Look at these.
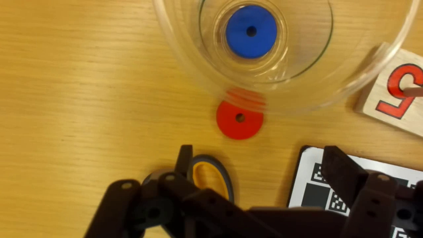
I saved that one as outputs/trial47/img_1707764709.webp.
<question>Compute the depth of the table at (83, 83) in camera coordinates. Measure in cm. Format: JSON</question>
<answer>{"estimate_cm": 19.5}</answer>
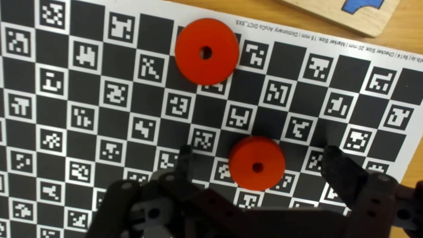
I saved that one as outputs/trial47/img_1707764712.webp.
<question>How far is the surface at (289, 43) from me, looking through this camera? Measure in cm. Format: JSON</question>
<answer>{"estimate_cm": 14.4}</answer>
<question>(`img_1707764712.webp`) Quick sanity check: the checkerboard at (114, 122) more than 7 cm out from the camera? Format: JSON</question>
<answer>{"estimate": true}</answer>
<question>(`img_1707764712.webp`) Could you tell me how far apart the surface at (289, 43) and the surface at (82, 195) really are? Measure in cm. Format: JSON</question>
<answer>{"estimate_cm": 17.5}</answer>
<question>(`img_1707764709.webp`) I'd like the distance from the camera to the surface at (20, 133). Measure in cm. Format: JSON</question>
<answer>{"estimate_cm": 20.2}</answer>
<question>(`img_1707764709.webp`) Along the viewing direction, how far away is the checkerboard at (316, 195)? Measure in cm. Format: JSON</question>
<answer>{"estimate_cm": 19.8}</answer>
